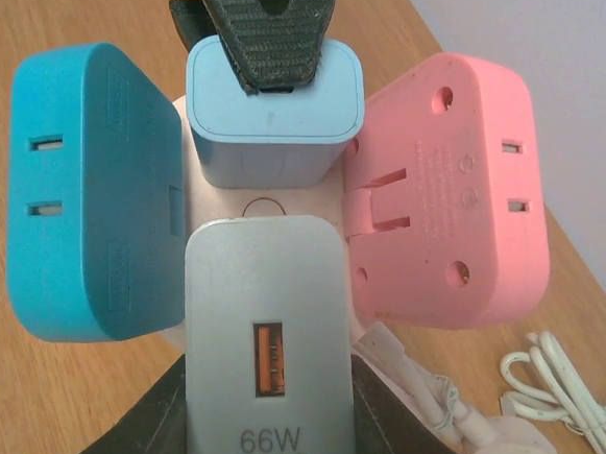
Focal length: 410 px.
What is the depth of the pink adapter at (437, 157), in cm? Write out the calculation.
Real span ≈ 6.4 cm
Edges: (428, 60), (454, 328)
Apparent span = √((454 - 428)² + (328 - 60)²) = 269 px
Distance = focal length × real span / apparent span = 410 × 6.4 / 269 = 9.8 cm
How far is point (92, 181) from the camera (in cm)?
7.8
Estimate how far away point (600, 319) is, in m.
0.425
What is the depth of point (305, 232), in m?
0.083
